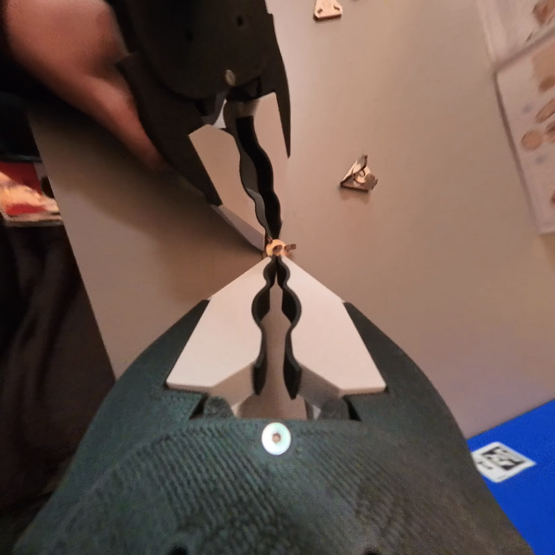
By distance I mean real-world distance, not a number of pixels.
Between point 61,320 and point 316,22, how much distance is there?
391mm

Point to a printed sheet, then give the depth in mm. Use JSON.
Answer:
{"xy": [534, 135], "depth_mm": 240}

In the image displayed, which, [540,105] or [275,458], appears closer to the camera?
[275,458]

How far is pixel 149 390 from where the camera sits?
6.3 centimetres

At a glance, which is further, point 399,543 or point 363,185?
point 363,185

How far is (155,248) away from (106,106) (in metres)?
0.094

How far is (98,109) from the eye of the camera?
132mm

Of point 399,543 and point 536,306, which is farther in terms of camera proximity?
point 536,306

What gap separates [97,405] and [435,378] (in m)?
0.354

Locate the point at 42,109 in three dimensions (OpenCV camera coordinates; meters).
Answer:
(-0.181, -0.130, 0.179)

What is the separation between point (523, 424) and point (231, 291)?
12.98 inches

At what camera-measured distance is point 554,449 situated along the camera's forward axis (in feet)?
0.654

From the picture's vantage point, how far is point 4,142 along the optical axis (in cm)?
20.4

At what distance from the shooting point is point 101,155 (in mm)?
185

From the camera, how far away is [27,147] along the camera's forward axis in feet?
0.820

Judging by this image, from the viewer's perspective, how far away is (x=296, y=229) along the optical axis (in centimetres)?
21.2

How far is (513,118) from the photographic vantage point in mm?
249

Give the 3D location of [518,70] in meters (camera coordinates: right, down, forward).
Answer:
(0.246, -0.211, 0.238)
